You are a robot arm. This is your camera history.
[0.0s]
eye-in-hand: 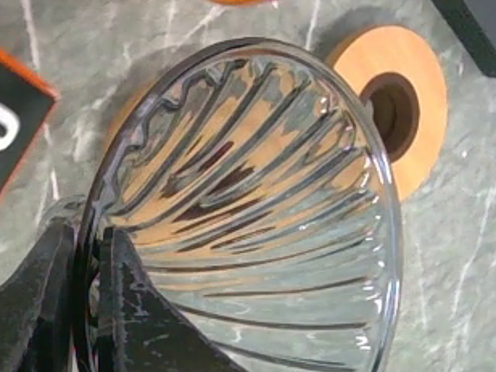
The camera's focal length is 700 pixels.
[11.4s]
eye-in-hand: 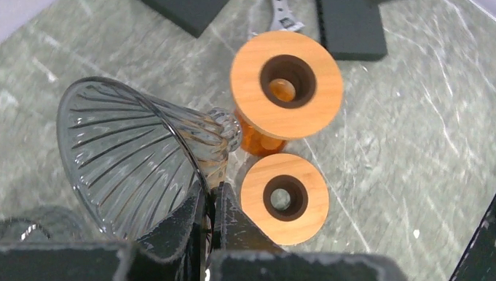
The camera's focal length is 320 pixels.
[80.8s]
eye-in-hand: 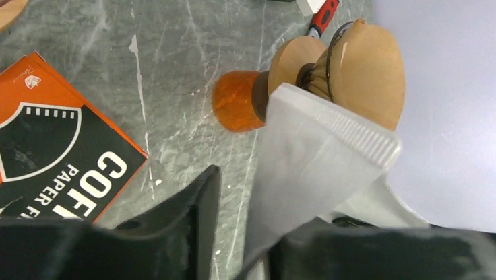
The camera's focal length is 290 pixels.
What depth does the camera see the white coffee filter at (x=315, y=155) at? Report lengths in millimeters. The white coffee filter at (x=315, y=155) sits about 100 millimetres away.
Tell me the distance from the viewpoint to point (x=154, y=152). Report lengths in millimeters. Roughly 355 millimetres.
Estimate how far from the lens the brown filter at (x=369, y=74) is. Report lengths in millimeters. Depth: 253 millimetres.
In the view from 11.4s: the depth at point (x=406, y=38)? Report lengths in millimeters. Estimated at 561 millimetres.
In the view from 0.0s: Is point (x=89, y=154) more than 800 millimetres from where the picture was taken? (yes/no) no
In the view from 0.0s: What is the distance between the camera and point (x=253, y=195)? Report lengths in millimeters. The camera is 181 millimetres from point (x=253, y=195).
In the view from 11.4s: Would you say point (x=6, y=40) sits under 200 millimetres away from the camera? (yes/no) no
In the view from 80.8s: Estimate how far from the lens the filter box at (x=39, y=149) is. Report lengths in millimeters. 232 millimetres or so.
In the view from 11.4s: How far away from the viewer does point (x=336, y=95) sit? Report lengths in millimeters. Looks like 338 millimetres.
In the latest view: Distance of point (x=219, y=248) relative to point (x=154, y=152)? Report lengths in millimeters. About 173 millimetres, straight-line.
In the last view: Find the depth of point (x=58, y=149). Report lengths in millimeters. I'd say 242 millimetres.
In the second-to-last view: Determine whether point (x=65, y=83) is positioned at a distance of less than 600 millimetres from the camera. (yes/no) yes
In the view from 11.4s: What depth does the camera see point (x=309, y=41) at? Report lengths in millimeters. That's 350 millimetres.
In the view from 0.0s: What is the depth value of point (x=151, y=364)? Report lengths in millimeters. It's 78 millimetres away.
